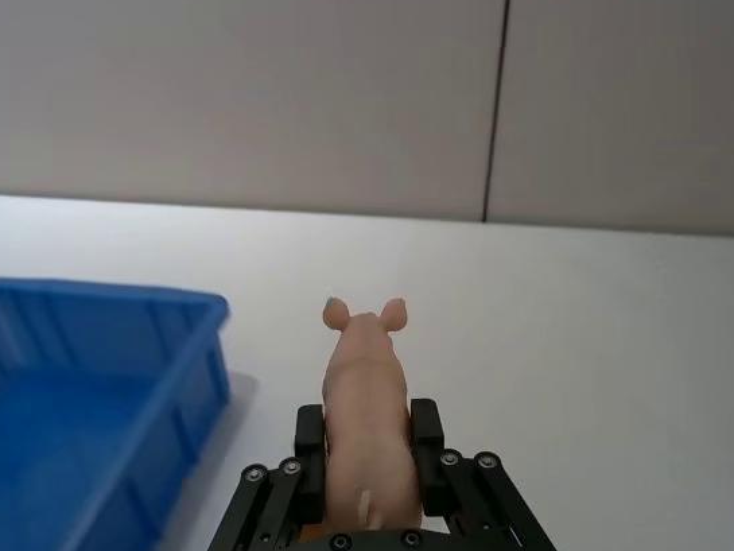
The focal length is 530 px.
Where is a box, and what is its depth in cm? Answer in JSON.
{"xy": [198, 364], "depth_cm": 28.8}
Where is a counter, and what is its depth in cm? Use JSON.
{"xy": [597, 338], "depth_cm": 38.8}
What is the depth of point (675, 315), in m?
0.40
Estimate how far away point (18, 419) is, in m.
0.33
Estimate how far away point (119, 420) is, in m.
0.33
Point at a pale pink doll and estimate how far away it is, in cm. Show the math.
Location: (365, 392)
Endpoints: (325, 414), (408, 414)
Apparent span = 408 - 325 = 83 px
Actual span ~ 2.6 cm
Distance = focal length * actual span / apparent span = 530 * 2.6 / 83 = 16.6 cm
